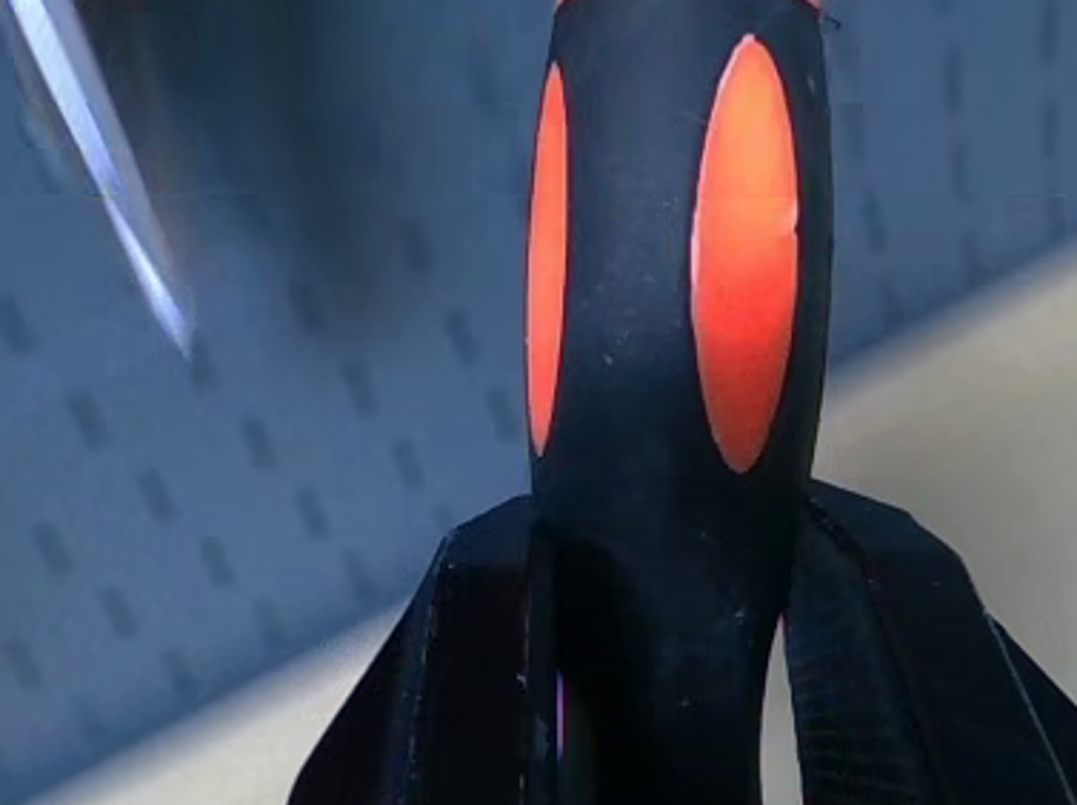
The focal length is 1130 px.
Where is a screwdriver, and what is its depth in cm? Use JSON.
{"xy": [681, 172], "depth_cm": 8.4}
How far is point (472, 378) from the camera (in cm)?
27.0
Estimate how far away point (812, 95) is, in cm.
8.8
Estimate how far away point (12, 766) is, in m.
0.296
